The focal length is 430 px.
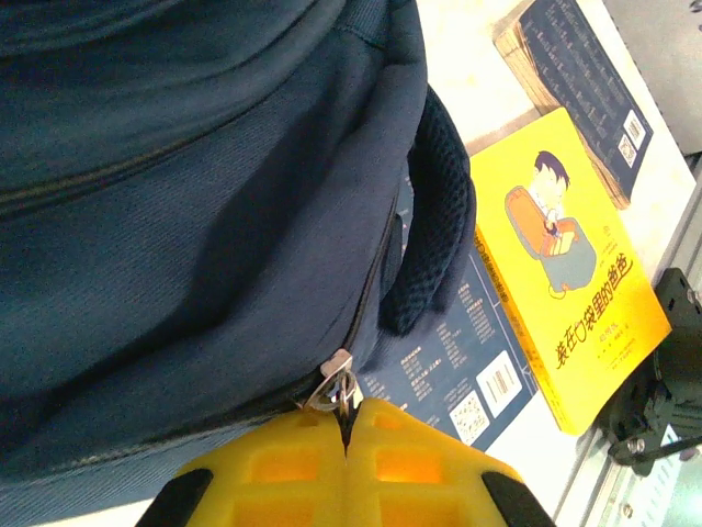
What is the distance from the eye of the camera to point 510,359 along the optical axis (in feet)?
0.937

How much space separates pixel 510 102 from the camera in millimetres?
340

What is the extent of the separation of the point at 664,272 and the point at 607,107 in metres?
0.173

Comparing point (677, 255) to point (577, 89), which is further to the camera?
point (677, 255)

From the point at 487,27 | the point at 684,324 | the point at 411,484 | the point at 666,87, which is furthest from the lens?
the point at 666,87

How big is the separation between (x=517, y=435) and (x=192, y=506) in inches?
11.03

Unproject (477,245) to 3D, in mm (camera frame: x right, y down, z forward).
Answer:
(90, -15, 290)

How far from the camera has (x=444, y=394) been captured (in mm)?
252

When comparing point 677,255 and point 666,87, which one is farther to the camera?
point 666,87

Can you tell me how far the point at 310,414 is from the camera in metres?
0.084

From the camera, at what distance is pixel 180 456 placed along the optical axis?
0.313ft

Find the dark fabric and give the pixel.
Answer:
(196,220)

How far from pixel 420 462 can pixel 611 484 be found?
35.5cm

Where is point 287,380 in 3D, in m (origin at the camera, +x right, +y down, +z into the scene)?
(-0.012, 0.025, 0.096)

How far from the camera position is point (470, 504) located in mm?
57

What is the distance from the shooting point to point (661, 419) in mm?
359

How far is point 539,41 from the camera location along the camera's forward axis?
352 millimetres

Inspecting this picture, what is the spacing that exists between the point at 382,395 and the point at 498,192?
0.532 feet
